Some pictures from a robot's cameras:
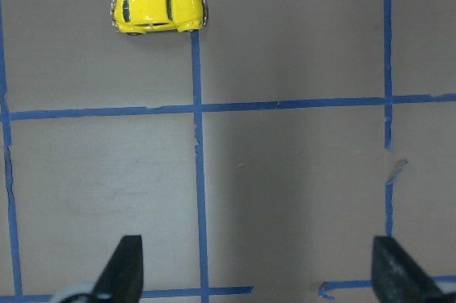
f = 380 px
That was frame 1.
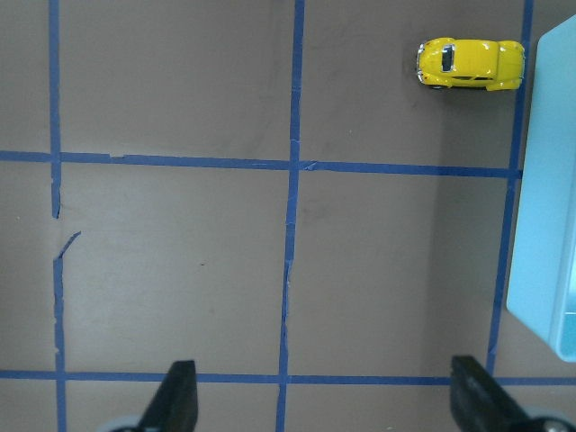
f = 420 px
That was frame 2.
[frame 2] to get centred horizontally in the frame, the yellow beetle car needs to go left.
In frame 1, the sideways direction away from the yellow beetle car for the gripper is right.
